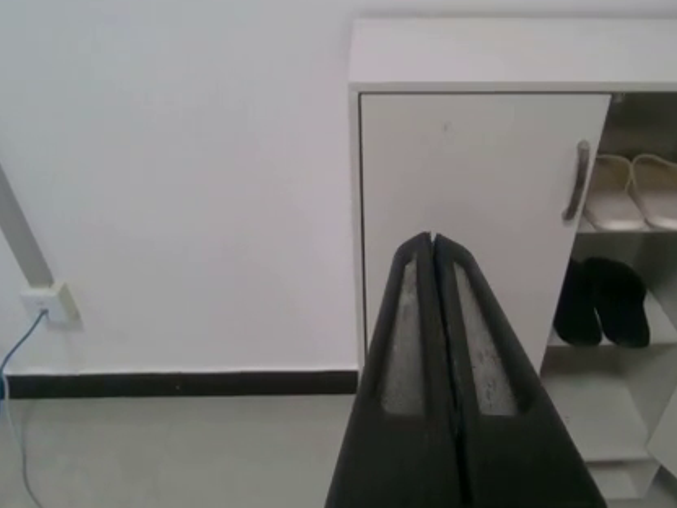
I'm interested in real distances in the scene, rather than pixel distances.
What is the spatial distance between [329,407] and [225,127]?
564 mm

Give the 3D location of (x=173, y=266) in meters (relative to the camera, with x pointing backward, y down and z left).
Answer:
(-0.900, 0.021, 0.265)

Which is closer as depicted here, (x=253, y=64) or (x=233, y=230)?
(x=253, y=64)

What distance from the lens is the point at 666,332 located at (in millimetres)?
720

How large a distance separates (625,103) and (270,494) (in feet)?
2.72

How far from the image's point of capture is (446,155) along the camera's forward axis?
0.49 m

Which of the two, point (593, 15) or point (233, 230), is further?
point (233, 230)

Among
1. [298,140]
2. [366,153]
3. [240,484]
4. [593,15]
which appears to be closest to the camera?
[366,153]

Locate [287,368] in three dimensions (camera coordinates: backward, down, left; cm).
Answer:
(-103.3, 22.0, 9.6)

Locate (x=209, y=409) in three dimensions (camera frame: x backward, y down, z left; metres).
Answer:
(-1.056, 0.303, 0.248)

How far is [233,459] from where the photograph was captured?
0.97 m

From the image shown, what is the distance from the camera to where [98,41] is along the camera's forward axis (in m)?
0.70

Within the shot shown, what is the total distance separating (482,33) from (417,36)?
75mm

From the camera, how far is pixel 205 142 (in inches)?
30.42

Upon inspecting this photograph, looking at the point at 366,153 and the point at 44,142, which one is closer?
the point at 366,153

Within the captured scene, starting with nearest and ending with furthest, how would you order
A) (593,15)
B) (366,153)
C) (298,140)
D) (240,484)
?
(366,153)
(593,15)
(298,140)
(240,484)

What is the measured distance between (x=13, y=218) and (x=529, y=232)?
750mm

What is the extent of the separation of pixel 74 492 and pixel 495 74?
960mm

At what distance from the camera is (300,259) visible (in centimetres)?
88.3

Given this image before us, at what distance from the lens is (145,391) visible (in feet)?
3.51

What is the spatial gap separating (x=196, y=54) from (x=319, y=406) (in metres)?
0.66

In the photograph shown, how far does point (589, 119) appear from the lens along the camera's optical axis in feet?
1.53

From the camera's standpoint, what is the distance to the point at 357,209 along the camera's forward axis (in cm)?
51.3
